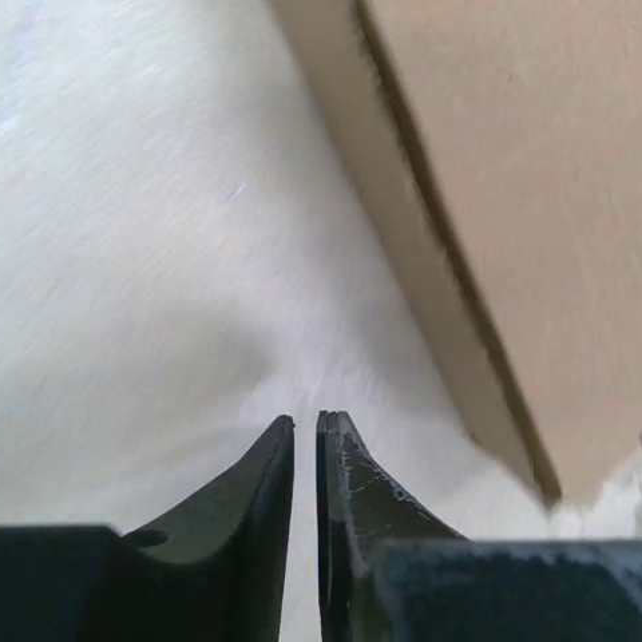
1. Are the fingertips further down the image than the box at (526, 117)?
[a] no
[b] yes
b
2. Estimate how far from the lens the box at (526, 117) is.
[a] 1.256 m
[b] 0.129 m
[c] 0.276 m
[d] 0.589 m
b
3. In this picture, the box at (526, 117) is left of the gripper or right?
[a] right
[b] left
a
